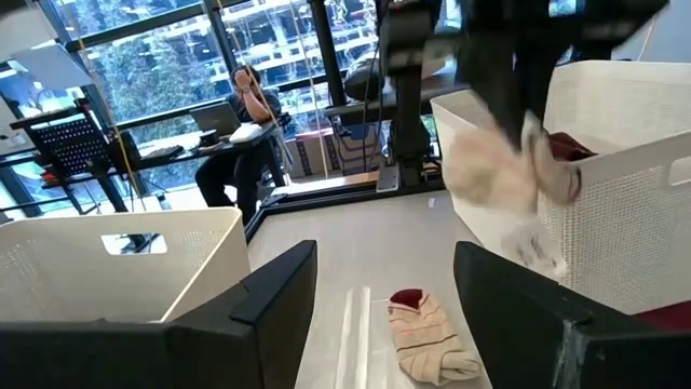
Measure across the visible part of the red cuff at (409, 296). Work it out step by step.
Real span ≈ 3.4 cm
Opposite edges: (395, 292), (420, 300)
Span in pixels = √((420 - 395)² + (300 - 292)²) = 26 px
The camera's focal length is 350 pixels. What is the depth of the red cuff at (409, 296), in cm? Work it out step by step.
Depth = focal length · real span / span in pixels = 350 · 3.4 / 26 = 45.8 cm
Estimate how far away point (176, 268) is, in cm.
40.4
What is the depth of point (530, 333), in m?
0.068
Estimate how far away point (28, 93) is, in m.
2.999
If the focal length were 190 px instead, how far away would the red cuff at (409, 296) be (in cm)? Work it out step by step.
Depth = focal length · real span / span in pixels = 190 · 3.4 / 26 = 24.8 cm
